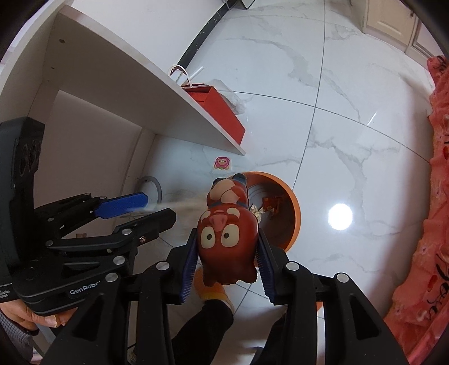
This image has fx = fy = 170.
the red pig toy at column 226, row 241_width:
4 cm
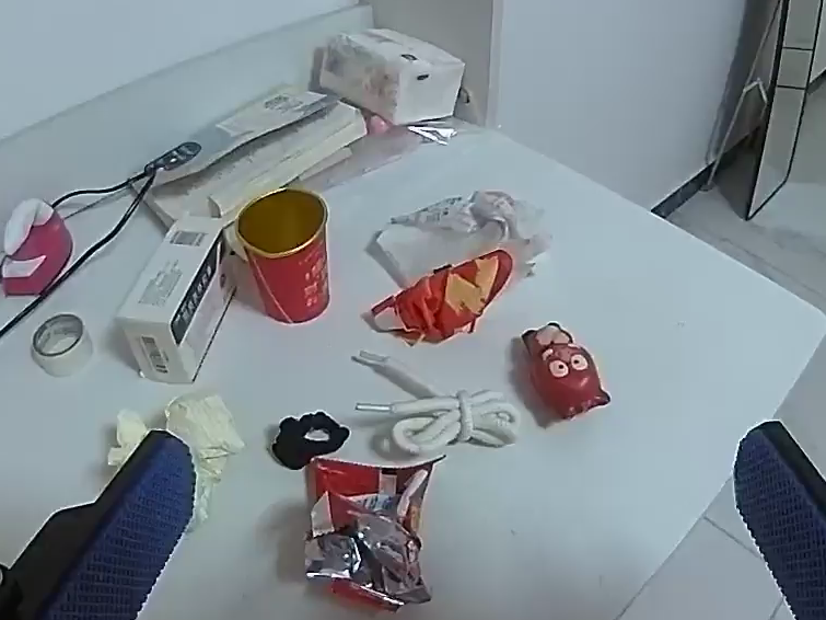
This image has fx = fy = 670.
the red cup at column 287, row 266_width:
6 cm
